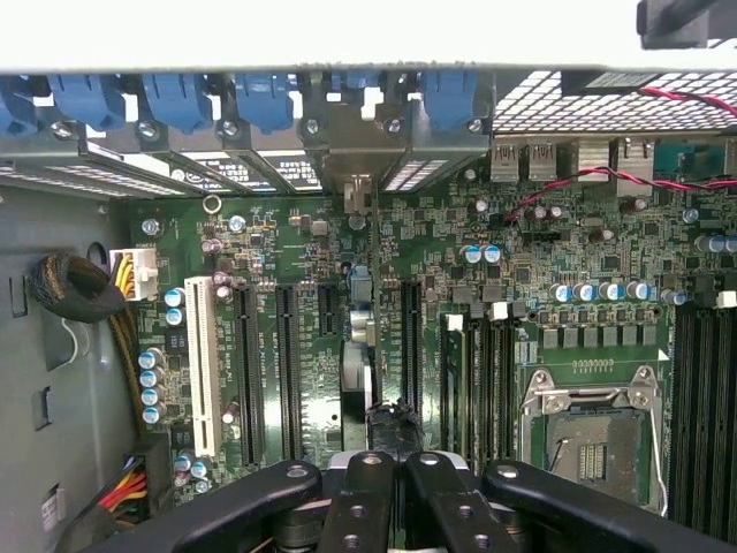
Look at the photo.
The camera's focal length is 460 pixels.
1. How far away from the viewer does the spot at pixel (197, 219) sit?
0.22 meters
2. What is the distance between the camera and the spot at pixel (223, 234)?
0.22 meters
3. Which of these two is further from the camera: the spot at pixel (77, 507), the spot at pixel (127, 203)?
the spot at pixel (127, 203)
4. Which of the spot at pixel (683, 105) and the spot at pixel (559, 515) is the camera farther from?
the spot at pixel (683, 105)
